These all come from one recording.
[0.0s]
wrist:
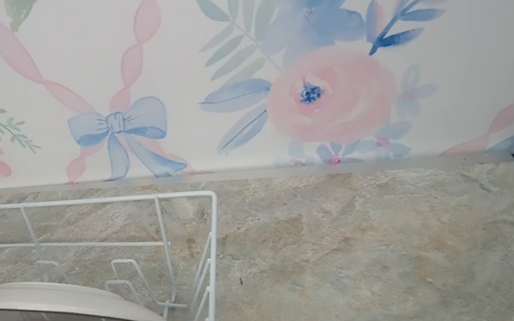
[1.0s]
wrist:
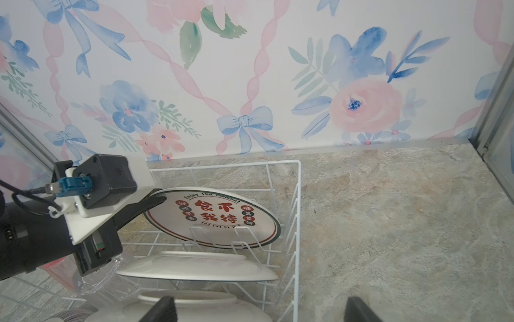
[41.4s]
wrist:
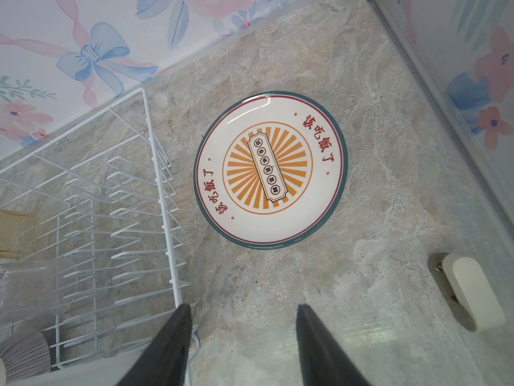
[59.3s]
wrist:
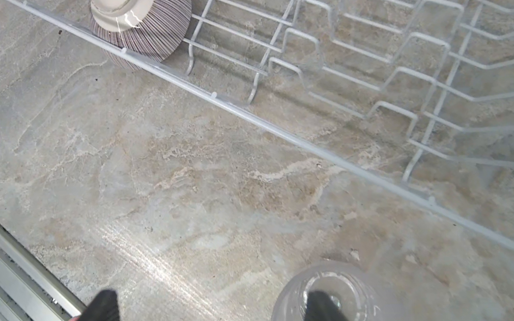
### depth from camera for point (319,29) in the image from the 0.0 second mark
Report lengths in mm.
507

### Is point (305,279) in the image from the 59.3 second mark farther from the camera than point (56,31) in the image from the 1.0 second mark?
Nope.

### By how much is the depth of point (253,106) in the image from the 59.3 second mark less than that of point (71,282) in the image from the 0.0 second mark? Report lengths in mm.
95

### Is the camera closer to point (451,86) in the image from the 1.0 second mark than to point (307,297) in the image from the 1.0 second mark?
Nope.

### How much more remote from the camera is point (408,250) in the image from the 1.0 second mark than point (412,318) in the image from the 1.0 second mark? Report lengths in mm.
59

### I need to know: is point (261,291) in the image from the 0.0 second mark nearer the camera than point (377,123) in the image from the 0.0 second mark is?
Yep.

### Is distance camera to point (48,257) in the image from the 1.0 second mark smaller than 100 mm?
Nope.

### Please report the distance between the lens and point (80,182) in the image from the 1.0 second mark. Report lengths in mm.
183

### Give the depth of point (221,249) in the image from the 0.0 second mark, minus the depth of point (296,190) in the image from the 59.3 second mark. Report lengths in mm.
145

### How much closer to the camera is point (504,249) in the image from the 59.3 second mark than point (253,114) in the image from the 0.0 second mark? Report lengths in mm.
257

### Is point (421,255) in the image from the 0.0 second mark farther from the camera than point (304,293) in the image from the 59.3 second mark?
Yep.

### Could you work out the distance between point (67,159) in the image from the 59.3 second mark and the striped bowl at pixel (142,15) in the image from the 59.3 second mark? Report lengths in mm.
181

